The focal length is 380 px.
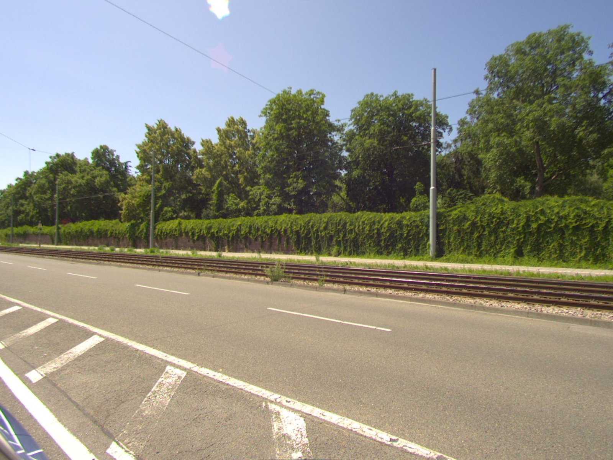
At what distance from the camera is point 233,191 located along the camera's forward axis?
1716 inches

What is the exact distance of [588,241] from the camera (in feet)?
54.8

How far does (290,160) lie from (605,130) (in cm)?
2269

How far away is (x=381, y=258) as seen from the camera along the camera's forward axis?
22.9m

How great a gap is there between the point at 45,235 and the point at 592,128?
75.8 m

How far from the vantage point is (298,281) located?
1376 cm

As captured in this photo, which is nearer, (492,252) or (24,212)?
(492,252)

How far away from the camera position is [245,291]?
10848mm

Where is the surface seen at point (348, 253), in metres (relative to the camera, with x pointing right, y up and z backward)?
(2.78, -1.50, -25.05)

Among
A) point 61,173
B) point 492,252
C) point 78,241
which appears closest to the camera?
point 492,252

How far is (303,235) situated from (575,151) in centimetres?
2141

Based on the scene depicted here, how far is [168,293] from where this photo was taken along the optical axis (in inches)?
409

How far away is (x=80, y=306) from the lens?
827 centimetres

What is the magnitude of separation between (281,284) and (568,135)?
2088 cm

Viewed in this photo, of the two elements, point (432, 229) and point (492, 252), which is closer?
point (492, 252)

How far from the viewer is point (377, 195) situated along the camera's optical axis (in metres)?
33.0

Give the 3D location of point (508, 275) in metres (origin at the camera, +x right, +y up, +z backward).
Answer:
(7.58, -1.67, -14.36)

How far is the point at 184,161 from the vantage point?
46.8m

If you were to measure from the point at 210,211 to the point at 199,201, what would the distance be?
22.7 ft

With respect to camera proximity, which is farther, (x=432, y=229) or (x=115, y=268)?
(x=432, y=229)

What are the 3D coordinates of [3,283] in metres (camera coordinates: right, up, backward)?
(-10.09, -1.72, -12.76)

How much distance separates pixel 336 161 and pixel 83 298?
27854 millimetres

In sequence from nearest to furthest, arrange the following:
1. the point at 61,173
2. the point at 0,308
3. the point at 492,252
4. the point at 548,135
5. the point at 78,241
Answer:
the point at 0,308 < the point at 492,252 < the point at 548,135 < the point at 78,241 < the point at 61,173
